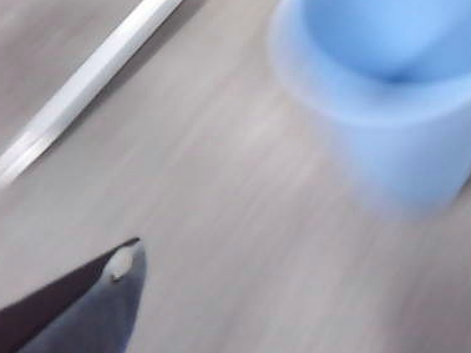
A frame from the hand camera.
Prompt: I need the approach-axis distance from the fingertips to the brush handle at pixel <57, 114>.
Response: Depth-wise, along the approach, the brush handle at pixel <57, 114> lies in front of the fingers by 18.2 centimetres.

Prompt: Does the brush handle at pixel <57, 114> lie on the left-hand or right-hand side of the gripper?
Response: The lateral correction needed for the brush handle at pixel <57, 114> is to the left.

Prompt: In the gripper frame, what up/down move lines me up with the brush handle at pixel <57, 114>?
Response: The up/down move of the end effector in its own frame that lines it up with the brush handle at pixel <57, 114> is 2.5 centimetres down.

